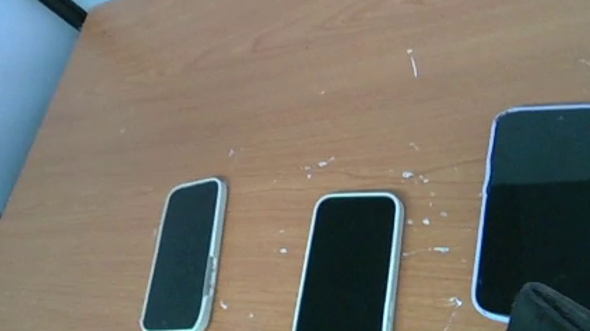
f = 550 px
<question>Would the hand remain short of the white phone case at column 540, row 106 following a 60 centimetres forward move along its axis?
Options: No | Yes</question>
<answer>No</answer>
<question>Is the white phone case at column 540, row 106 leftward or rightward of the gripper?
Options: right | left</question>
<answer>right</answer>
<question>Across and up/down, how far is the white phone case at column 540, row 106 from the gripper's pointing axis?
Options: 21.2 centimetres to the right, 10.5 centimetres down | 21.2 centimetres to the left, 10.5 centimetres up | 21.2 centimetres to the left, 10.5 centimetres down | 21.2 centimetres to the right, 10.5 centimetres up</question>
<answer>21.2 centimetres to the right, 10.5 centimetres down</answer>
